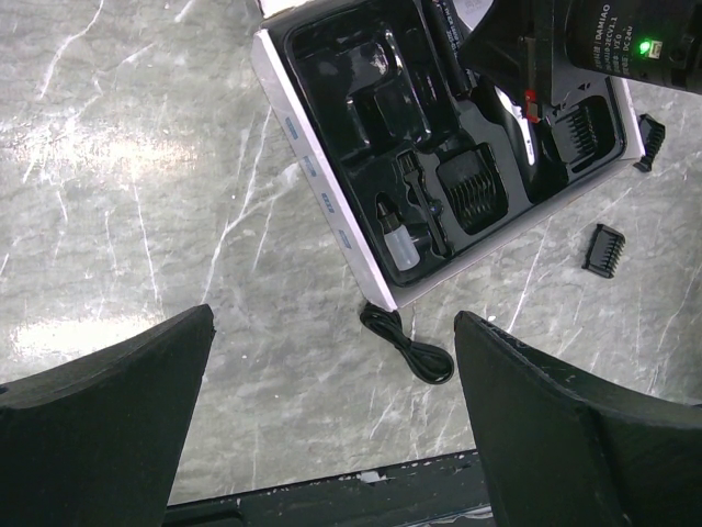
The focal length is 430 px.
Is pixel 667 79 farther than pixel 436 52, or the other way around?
pixel 436 52

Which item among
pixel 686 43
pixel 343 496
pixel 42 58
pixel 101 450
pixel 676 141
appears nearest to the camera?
pixel 101 450

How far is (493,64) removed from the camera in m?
0.271

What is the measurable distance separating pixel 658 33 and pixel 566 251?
29.4 centimetres

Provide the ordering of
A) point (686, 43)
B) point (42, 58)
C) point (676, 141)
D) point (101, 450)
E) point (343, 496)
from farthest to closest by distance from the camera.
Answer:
point (676, 141), point (343, 496), point (42, 58), point (686, 43), point (101, 450)

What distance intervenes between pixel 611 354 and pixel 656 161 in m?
0.216

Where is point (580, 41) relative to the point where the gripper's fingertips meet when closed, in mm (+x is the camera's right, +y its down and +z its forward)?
(114, -122, 48)

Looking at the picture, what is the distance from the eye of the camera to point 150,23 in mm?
294

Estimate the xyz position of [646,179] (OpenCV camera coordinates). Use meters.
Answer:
(0.323, -0.094, 0.461)

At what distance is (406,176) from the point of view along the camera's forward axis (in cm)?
31.4

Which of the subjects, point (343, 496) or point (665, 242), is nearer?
point (343, 496)

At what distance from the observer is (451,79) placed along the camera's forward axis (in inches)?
12.55

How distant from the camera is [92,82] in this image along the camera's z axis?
28.7 centimetres

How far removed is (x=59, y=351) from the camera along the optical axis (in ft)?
0.987

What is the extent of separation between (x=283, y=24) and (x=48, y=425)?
0.267m

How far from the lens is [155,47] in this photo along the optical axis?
296 millimetres

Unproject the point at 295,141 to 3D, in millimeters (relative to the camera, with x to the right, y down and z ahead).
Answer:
(-39, -91, 313)

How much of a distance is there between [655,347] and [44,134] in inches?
24.74

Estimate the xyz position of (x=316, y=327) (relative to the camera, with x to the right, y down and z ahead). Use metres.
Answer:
(-0.028, 0.051, 0.360)

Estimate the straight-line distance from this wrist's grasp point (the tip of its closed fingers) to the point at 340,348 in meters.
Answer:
0.227

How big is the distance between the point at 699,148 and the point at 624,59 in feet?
1.330

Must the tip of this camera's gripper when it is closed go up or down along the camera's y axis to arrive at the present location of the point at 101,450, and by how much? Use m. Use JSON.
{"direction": "down", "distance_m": 0.018}

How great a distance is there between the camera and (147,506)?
10.3 centimetres

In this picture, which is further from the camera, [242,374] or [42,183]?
[242,374]

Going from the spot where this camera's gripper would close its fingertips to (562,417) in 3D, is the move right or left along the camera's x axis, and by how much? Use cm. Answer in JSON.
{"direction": "right", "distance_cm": 4.3}

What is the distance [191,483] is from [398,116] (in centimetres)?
33.4

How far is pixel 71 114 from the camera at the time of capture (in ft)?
0.937
